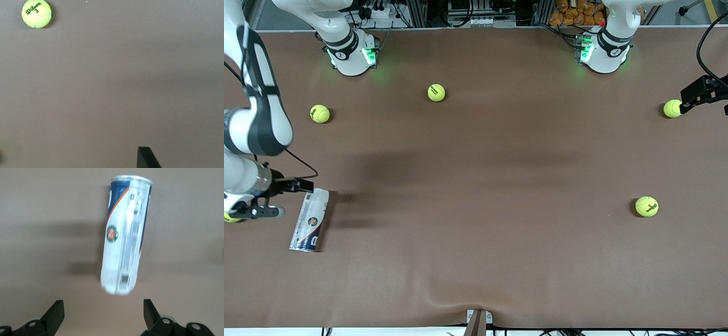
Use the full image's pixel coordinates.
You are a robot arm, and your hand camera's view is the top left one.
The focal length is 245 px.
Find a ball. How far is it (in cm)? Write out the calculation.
Location: (36, 13)
Edges: (20, 13), (52, 13)
Span in pixels = 52 − 20 = 32 px
Actual span ≈ 7.0 cm
Depth = focal length × actual span / span in pixels = 245 × 7.0 / 32 = 53.6 cm
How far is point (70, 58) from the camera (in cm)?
63.2
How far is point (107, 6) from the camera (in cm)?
60.6
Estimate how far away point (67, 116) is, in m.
0.663
